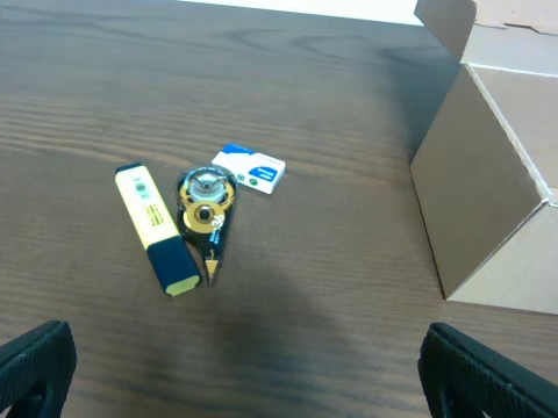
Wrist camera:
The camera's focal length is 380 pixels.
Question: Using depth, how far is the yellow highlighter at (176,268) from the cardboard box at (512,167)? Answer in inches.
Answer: My estimate is 7.8 in.

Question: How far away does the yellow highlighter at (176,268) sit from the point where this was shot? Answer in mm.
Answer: 235 mm, roughly.

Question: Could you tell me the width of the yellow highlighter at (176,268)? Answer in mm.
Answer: About 24 mm across.

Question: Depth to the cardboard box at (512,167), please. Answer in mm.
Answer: About 202 mm from the camera.

